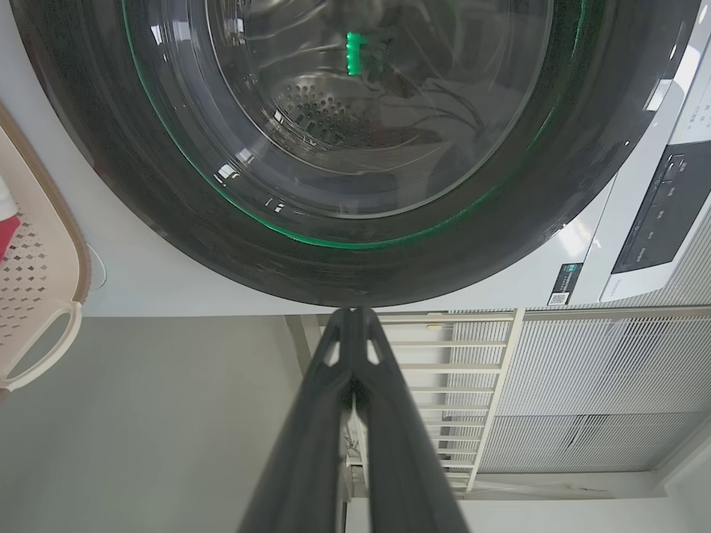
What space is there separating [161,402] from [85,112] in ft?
2.08

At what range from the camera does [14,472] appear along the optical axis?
425 millimetres

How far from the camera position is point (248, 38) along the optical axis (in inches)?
12.39

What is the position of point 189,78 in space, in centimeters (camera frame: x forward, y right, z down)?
(30.8, -14.5, -16.4)

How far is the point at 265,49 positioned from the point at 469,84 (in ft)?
0.61

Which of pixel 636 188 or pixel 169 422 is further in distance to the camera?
pixel 169 422

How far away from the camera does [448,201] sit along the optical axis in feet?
1.11

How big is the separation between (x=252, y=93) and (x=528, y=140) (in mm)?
252

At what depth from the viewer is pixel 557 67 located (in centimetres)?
27.7

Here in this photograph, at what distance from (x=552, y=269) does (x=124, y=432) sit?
720 millimetres

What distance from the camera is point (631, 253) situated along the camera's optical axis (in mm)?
387

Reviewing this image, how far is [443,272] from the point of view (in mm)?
355

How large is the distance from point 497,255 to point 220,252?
266mm

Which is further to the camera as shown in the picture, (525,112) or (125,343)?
(125,343)

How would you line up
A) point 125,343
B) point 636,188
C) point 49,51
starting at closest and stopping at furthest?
point 49,51
point 636,188
point 125,343

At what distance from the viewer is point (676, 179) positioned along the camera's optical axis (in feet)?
1.09

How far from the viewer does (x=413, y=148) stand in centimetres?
34.9

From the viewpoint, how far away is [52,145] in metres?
0.34

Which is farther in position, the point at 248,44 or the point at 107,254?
the point at 107,254

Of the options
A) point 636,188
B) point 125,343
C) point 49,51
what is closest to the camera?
point 49,51

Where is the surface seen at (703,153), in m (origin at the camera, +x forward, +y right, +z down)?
(0.314, 0.315, -0.102)

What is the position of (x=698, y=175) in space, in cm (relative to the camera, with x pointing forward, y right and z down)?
(32.7, 32.0, -8.5)

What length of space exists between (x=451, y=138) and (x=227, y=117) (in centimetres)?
21.1
